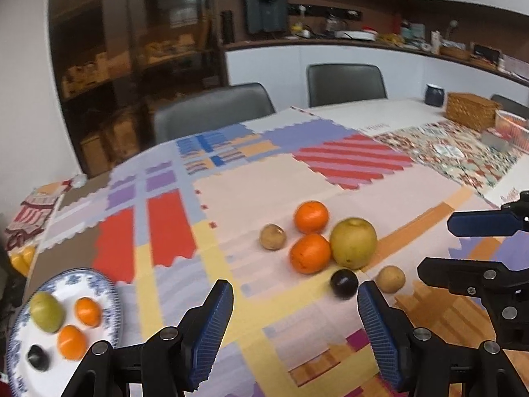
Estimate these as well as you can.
[INFO] the green round fruit at (354, 240) width estimate (inches): 2
